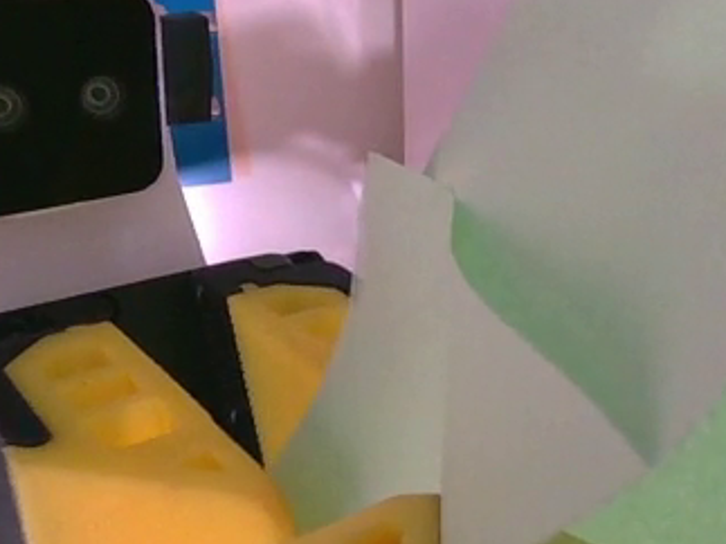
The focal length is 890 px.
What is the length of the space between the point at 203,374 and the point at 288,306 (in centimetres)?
2.9

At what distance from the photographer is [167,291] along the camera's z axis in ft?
0.58

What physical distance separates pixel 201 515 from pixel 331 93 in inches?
24.27

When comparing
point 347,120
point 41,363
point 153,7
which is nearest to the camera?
point 41,363

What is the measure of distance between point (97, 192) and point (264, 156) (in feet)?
1.78

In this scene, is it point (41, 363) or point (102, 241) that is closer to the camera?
point (41, 363)

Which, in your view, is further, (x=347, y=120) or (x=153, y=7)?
(x=347, y=120)

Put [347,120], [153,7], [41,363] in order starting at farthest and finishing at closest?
1. [347,120]
2. [153,7]
3. [41,363]

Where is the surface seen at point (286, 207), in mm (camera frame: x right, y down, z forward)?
(-63, -54, 741)

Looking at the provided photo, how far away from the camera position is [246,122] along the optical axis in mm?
700

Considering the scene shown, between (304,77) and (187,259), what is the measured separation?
0.52 m

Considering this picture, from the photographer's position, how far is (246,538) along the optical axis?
0.11 metres

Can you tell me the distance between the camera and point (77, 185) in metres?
0.18

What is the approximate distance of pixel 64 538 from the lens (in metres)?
0.12

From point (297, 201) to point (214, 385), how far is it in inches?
22.29

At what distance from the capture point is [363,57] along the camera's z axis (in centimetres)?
69.5

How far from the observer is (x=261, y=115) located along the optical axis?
70.0cm

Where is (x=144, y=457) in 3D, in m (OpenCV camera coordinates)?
(-0.028, 0.024, 0.119)

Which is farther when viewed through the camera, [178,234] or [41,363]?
[178,234]

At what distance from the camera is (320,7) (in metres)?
0.67

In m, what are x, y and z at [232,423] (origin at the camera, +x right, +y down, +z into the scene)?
(-0.025, 0.029, 0.175)

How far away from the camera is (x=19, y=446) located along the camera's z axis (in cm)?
12.1

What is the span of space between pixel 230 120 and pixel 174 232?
52.2 centimetres
